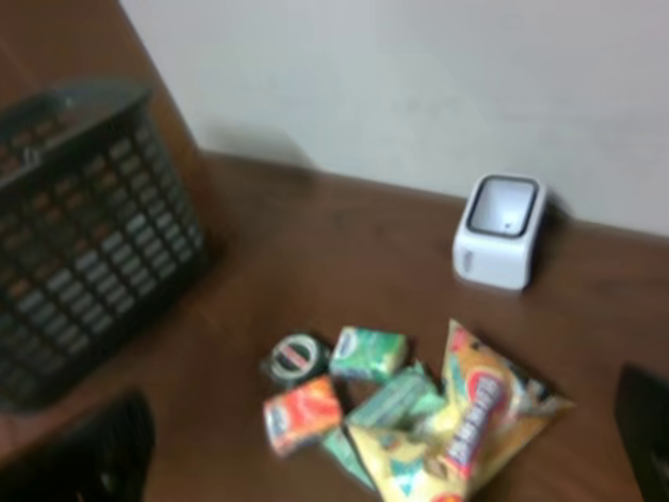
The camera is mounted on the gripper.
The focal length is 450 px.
What's the distance to pixel [648, 187] from the camera position? (in centimeters) Just the number.
Answer:
48.7
is the camera less than 30 cm away from pixel [328, 184]
Return a boolean.
Answer:
false
Would you say pixel [99, 42] sits under 50 cm away from the camera? Return a boolean.
Answer:
false
So which is further, pixel [478, 80] or pixel [616, 455]?
Answer:
pixel [478, 80]
Depth check: which is nearer the camera, pixel [7, 357] or pixel [162, 53]?
Answer:
pixel [7, 357]
